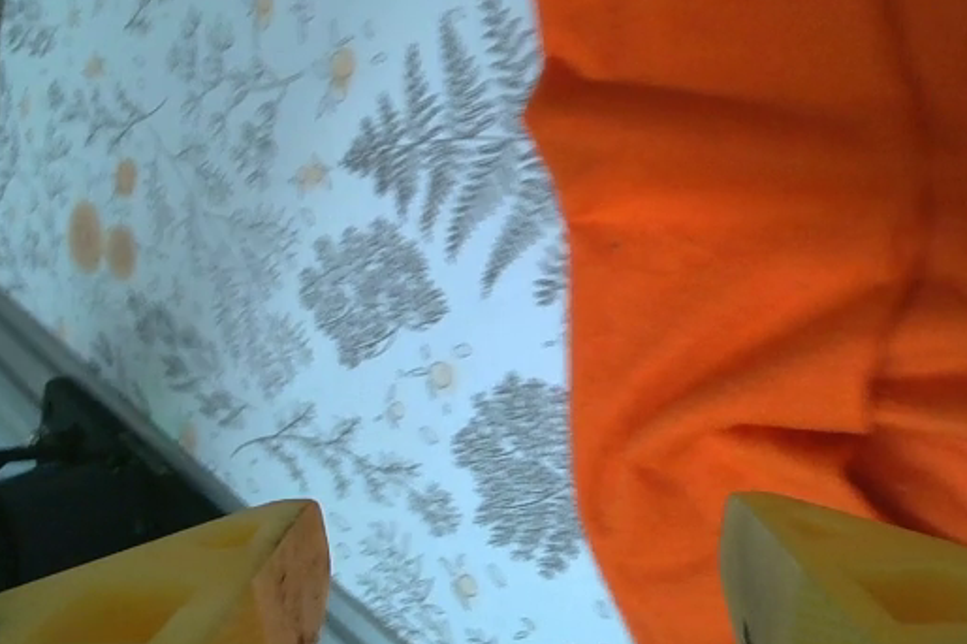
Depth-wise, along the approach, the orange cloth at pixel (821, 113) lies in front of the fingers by 10.0 cm.
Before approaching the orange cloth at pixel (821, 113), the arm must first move 7.2 cm right and 2.8 cm up.
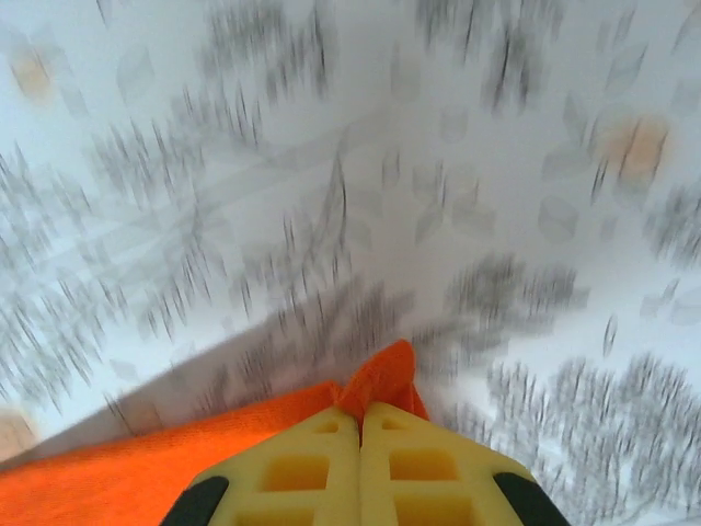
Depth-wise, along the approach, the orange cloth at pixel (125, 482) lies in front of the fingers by 1.3 cm.
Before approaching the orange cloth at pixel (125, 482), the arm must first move 6.6 cm left and 3.5 cm down.
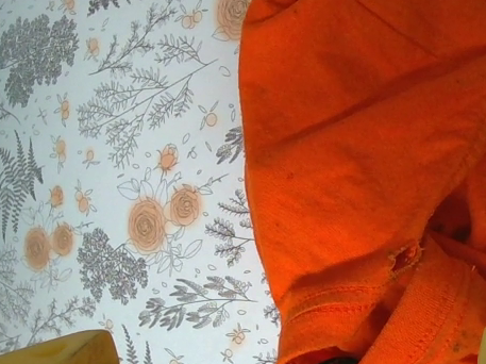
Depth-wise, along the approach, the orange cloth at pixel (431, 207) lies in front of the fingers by 7.7 cm.
